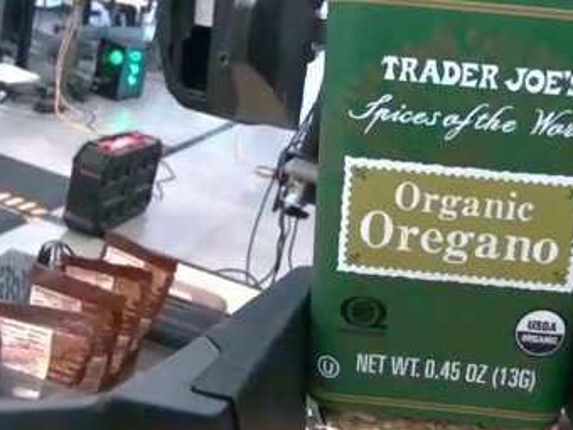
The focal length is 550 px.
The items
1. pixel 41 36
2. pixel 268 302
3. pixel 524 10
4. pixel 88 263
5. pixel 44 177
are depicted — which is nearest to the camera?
pixel 524 10

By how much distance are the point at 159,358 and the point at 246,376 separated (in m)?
0.556

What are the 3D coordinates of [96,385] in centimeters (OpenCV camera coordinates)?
(-15.2, 13.9, 47.8)

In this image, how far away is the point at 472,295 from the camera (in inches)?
3.02

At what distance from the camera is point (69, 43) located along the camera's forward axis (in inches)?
153.71

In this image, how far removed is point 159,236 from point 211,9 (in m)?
2.466

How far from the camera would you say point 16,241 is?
7.747ft

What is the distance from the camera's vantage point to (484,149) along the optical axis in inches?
2.79

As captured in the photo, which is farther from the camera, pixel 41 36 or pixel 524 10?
pixel 41 36

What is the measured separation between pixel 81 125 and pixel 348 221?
3985mm

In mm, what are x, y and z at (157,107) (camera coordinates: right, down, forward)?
(-963, -828, 4354)

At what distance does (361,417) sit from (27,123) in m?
3.929

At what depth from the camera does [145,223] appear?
2.656 m

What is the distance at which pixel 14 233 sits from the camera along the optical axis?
2.430 metres

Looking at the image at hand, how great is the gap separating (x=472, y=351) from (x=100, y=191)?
255.9 cm

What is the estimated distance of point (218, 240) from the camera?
2.637m

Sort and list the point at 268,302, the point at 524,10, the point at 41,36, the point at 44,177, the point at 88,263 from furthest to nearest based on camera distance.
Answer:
the point at 41,36 → the point at 44,177 → the point at 88,263 → the point at 268,302 → the point at 524,10

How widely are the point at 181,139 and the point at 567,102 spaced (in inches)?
151.00

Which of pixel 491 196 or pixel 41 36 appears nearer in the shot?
pixel 491 196

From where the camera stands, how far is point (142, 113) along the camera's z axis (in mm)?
4109

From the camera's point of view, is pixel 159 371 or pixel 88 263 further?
pixel 88 263

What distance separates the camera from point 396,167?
74mm

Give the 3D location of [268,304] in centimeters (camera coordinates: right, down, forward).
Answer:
(-0.2, 1.4, 8.7)
